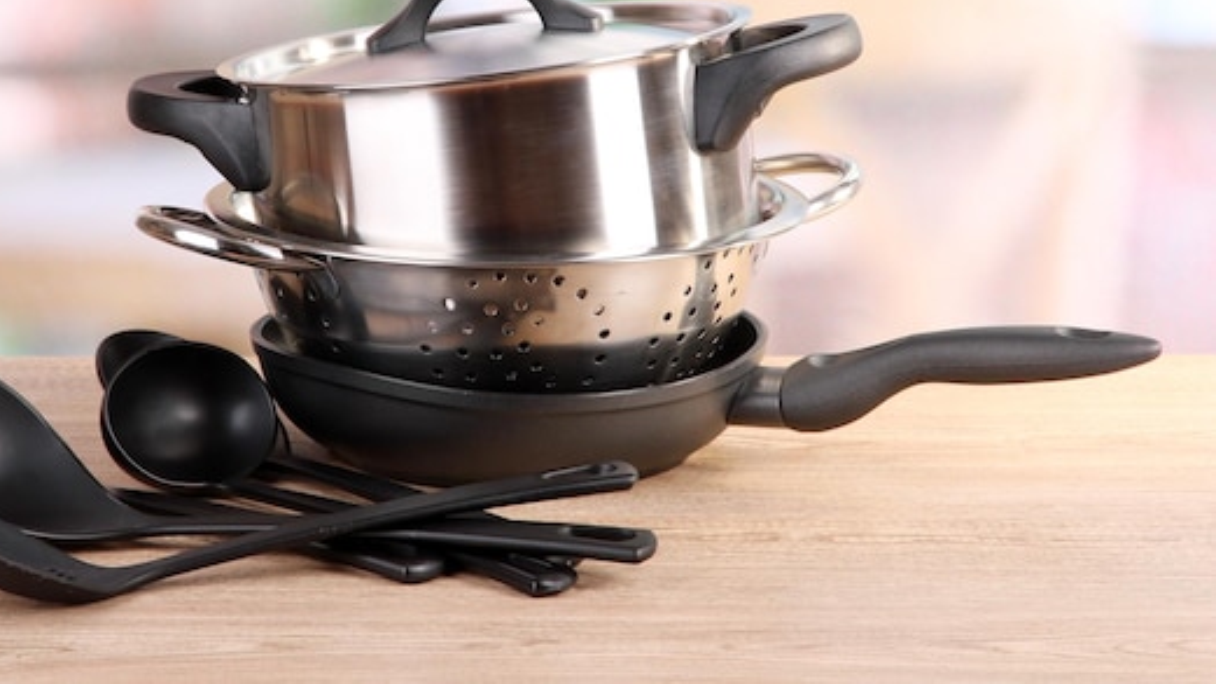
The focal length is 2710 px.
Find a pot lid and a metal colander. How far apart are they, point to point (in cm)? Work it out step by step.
Pot lid: at (484, 33), depth ≈ 122.7 cm
Metal colander: at (509, 295), depth ≈ 114.3 cm
Gap across the image ≈ 11.6 cm
Depth gap = 122.7 - 114.3 = 8.4 cm
Total distance = sqrt(gap across the image^2 + depth gap^2) = sqrt(11.6^2 + 8.4^2) = 14.3 cm
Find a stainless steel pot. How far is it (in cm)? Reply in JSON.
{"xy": [500, 117], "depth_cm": 112.7}
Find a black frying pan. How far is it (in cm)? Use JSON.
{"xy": [652, 412], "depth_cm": 117.1}
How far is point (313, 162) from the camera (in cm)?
116.9
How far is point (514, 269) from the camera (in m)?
1.136
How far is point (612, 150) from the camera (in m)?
1.136
